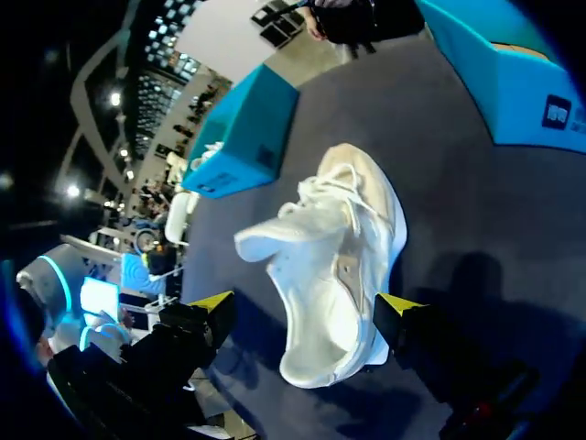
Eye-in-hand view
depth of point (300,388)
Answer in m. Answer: 0.238 m
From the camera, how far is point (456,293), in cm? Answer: 15.2 cm
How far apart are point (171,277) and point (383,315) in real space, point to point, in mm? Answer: 3083 mm
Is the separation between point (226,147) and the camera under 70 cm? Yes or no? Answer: yes
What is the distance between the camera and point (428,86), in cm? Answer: 21.3 cm
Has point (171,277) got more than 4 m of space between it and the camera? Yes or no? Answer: no
